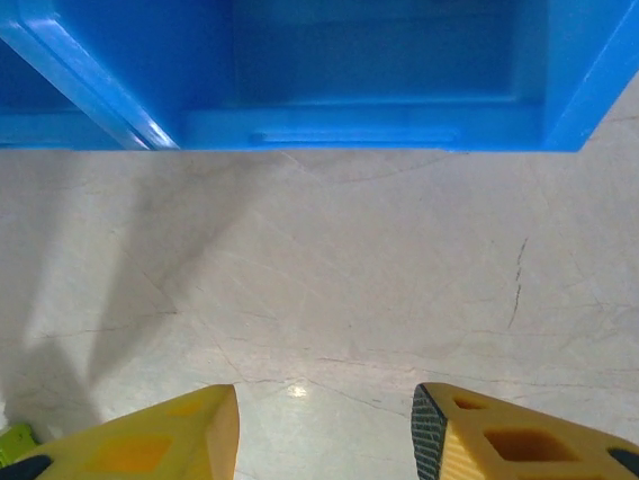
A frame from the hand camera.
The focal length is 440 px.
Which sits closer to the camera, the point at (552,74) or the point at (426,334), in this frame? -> the point at (552,74)
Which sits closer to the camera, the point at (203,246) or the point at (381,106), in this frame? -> the point at (381,106)
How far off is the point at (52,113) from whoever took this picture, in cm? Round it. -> roughly 18 cm
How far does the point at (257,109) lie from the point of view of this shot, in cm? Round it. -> roughly 16 cm
